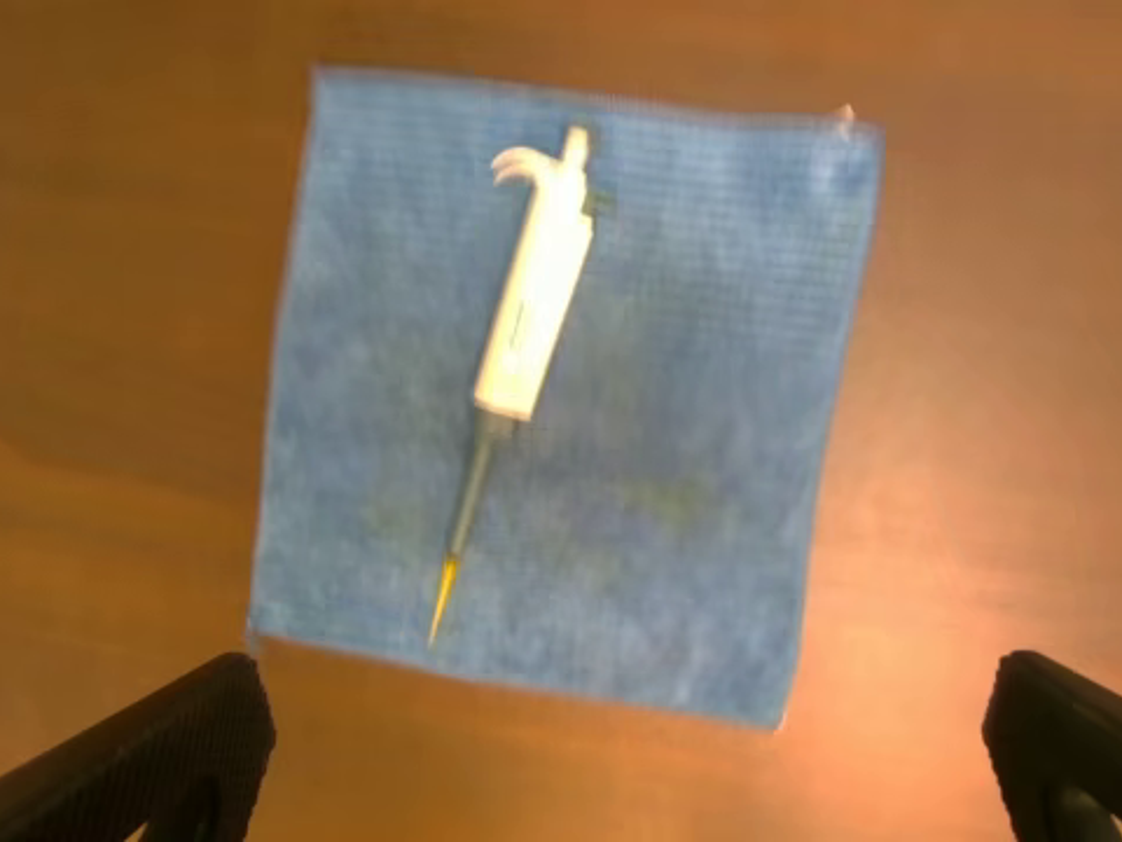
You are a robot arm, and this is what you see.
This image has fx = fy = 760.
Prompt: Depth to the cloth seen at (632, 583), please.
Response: 39.1 centimetres from the camera.

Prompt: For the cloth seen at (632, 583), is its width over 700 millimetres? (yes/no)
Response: No

